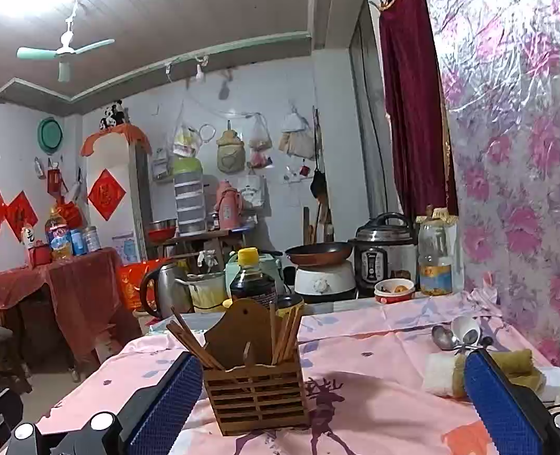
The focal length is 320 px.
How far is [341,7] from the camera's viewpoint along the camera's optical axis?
1775 mm

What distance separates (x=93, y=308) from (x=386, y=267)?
1856 mm

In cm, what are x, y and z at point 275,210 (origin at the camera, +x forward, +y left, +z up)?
(275.3, 3.9, 14.3)

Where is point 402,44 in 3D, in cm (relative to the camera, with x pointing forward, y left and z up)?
(109.7, -46.0, 77.0)

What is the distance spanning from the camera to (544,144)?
410 mm

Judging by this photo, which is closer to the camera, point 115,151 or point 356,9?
point 356,9

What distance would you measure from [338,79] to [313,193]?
3.270 ft

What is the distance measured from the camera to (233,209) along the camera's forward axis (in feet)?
7.958

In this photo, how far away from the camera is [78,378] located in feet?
5.437

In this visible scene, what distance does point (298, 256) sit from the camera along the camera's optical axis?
112.7cm

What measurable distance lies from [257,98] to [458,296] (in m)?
2.456

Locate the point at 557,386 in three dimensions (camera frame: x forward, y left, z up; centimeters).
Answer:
(31.0, -42.2, -24.0)

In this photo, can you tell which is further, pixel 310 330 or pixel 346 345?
pixel 310 330

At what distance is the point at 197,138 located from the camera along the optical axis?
2.774m

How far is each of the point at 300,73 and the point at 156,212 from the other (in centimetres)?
178.2

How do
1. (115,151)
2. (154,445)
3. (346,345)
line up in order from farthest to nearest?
(115,151) > (346,345) > (154,445)

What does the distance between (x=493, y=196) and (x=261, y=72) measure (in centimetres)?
255.0

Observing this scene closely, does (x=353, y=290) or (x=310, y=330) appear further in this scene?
(x=353, y=290)

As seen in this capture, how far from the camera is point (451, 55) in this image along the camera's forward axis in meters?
0.675

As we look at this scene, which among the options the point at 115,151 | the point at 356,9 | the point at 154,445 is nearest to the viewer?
the point at 154,445

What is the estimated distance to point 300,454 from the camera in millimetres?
354

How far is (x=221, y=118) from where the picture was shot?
2748mm

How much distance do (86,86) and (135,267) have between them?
1.757 m
